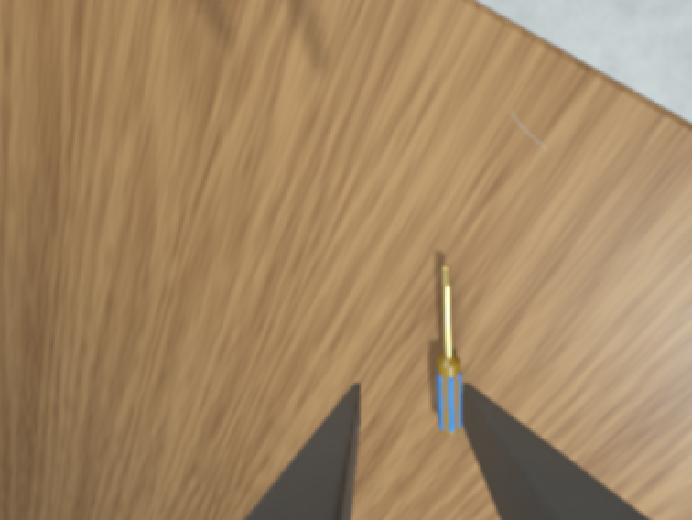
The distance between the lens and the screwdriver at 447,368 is 26.9 cm.
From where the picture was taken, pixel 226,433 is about 38.6 cm away.
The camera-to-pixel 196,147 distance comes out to 29.2 cm.
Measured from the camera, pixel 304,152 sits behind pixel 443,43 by 4.8 cm.
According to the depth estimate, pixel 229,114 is 27.5 cm from the camera.
